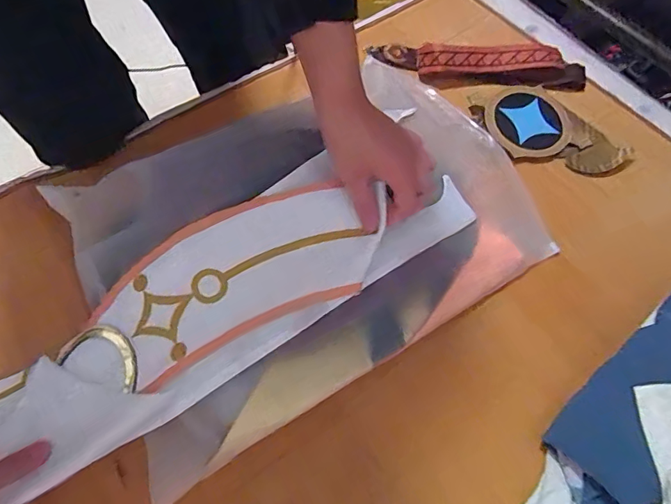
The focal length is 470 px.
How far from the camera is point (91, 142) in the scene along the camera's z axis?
2.066ft

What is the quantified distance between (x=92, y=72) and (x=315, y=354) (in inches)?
18.71

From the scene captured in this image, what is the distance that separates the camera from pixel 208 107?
65.5 cm

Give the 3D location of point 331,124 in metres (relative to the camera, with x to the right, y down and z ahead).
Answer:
(-0.003, -0.113, 0.401)

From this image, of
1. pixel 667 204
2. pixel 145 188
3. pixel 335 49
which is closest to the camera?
pixel 335 49

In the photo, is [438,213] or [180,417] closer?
[180,417]

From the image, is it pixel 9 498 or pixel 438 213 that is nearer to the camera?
pixel 9 498

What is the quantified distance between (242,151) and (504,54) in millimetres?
402

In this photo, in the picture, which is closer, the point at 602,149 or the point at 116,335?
the point at 116,335

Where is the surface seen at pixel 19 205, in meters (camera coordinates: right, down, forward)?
(-0.375, -0.058, 0.557)

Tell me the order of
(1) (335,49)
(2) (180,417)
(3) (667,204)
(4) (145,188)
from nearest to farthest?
(1) (335,49)
(2) (180,417)
(4) (145,188)
(3) (667,204)

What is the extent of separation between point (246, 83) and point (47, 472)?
0.503 m

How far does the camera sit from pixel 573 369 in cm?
49.3

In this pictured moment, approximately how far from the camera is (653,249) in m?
0.568

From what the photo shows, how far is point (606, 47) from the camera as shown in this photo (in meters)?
0.683

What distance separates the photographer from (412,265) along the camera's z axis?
1.609ft

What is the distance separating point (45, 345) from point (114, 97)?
33.7 cm

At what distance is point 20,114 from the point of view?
546 millimetres

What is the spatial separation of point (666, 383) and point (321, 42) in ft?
1.389

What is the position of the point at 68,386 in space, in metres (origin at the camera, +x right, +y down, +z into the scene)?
(-0.241, 0.118, 0.442)

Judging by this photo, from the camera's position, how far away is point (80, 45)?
0.581 m

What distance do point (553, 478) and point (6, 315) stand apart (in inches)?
22.61

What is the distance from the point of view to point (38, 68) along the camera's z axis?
54.7 centimetres
